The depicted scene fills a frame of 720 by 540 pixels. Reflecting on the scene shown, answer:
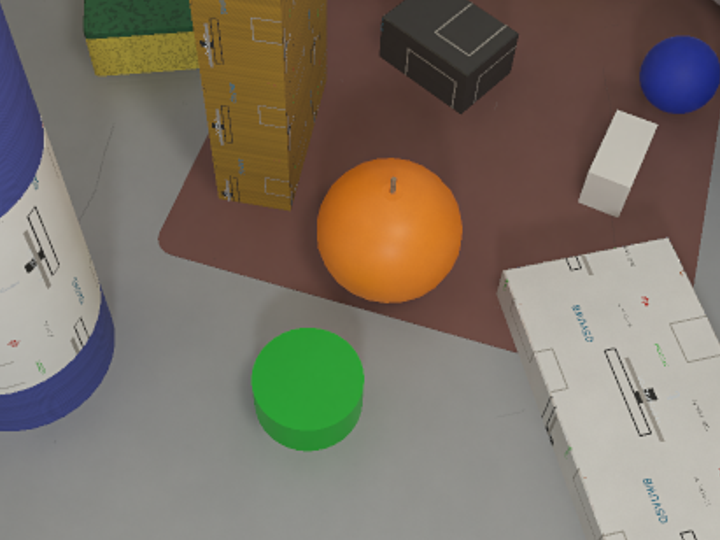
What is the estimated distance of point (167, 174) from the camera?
566mm

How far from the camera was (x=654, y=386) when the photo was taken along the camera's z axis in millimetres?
481

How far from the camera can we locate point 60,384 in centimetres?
46.9

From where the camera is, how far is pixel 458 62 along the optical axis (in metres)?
0.57

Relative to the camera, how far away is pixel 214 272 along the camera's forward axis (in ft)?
1.75

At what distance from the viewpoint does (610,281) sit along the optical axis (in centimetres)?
51.0

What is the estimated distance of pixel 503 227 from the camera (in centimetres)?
55.4

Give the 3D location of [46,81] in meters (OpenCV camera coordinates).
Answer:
(-0.181, -0.109, 0.598)

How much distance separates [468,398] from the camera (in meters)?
0.50

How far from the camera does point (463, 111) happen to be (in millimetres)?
591
